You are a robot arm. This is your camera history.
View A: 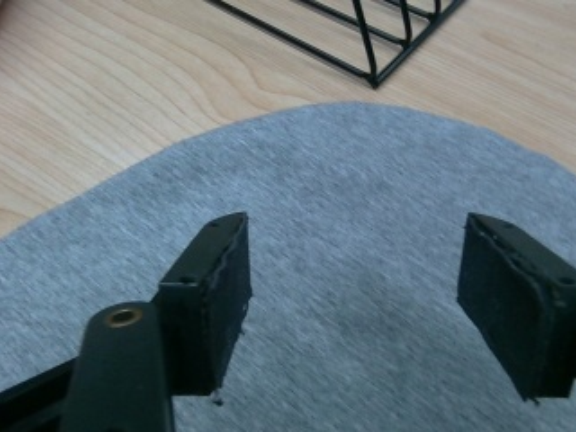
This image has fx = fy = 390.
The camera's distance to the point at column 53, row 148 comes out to 7.1 inches.
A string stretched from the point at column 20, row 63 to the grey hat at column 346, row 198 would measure 7.2 inches.
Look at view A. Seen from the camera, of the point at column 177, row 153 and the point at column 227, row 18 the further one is the point at column 227, row 18.
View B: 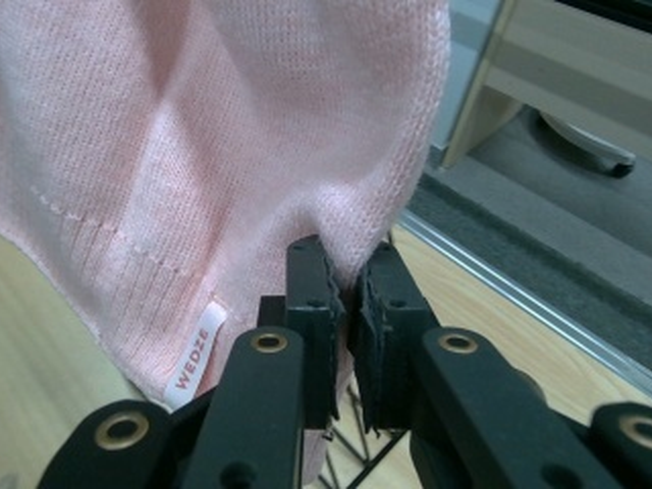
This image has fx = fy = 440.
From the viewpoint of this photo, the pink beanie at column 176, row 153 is 5.8 inches away.
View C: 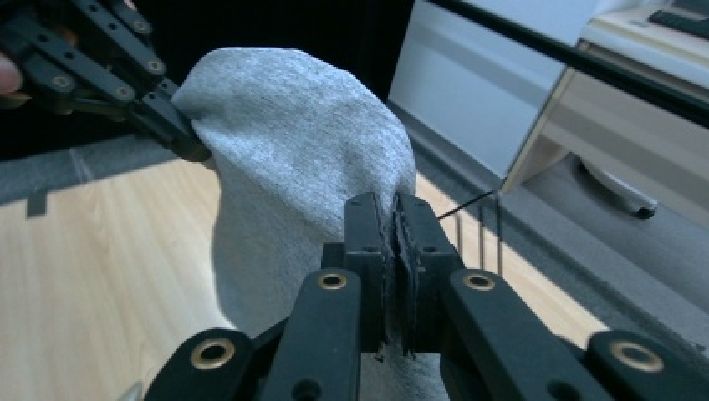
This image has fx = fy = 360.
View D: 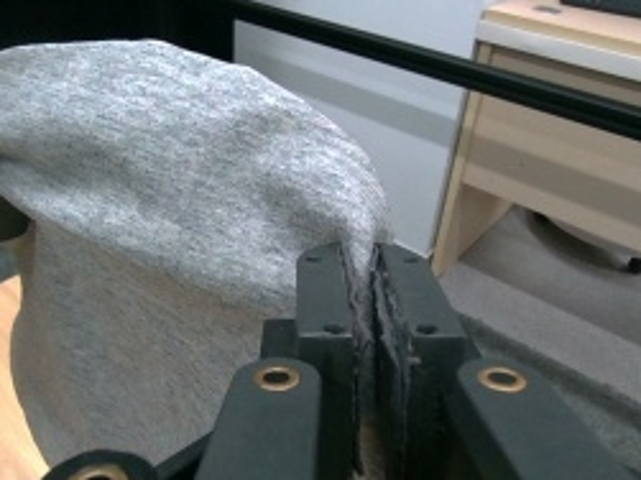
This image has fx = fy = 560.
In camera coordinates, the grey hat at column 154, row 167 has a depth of 5.3 inches.
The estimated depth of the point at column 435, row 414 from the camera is 3.1 inches.
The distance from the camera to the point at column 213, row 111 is 5.2 inches.
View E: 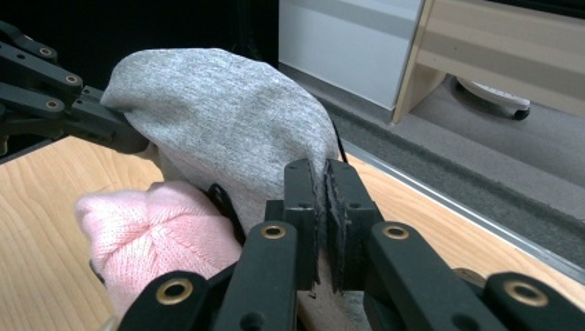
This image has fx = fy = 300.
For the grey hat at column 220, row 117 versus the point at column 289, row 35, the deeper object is the point at column 289, row 35.
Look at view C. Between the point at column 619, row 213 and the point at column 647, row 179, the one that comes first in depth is the point at column 647, row 179.
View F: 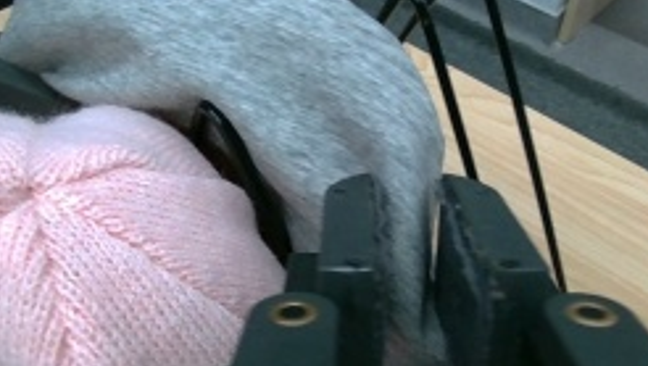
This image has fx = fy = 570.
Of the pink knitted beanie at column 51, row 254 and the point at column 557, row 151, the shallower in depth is the pink knitted beanie at column 51, row 254.
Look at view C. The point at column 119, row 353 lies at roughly 14.1 inches from the camera.
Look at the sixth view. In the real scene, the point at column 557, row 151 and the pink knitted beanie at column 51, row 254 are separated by 12.9 inches, point to point.
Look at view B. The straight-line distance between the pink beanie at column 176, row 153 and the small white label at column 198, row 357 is 3.1 inches.
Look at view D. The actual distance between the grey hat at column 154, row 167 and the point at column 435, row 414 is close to 3.6 inches.
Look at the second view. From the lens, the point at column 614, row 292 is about 49.4 inches away.
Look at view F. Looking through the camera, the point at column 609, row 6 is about 57.5 inches away.
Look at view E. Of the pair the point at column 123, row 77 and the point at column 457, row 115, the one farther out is the point at column 457, row 115.
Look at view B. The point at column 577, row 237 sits 54.5 inches from the camera.
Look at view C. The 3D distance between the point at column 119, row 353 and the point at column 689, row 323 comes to 64.1 inches.
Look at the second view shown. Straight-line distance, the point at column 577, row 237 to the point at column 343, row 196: 58.7 inches.
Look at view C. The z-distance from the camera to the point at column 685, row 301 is 50.4 inches.
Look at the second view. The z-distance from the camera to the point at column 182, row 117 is 5.7 inches.
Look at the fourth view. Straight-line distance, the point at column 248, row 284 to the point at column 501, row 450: 2.8 inches.
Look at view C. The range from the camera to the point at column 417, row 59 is 65.9 inches.
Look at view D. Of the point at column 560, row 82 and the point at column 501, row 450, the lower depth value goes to the point at column 501, row 450.
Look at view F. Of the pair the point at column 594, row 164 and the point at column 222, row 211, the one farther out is the point at column 594, row 164.
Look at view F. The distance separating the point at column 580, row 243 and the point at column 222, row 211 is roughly 10.5 inches.
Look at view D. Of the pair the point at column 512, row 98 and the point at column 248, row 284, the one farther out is the point at column 512, row 98.
